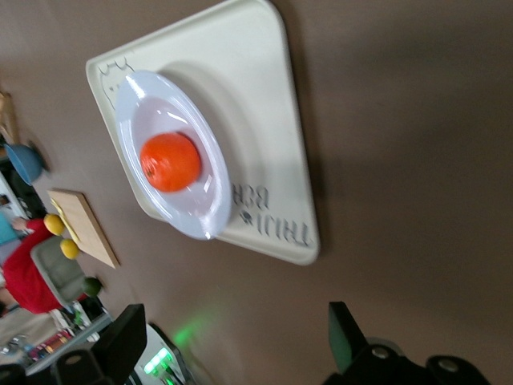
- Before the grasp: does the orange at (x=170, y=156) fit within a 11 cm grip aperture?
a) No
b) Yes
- b
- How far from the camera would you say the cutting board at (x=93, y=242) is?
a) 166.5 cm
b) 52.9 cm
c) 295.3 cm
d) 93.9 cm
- d
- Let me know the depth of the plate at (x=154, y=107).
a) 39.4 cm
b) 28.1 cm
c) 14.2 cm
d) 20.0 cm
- a
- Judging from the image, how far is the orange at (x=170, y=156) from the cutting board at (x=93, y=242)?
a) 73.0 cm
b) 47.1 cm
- a
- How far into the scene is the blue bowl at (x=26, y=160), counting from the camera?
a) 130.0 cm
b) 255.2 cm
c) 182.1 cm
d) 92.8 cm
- d
